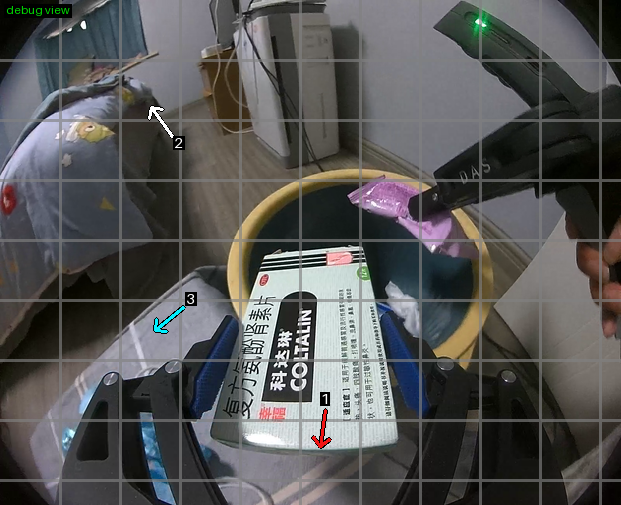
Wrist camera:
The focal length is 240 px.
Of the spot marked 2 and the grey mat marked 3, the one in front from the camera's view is the grey mat marked 3.
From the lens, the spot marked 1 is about 6.3 cm away.
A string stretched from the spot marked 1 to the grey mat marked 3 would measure 22.4 cm.
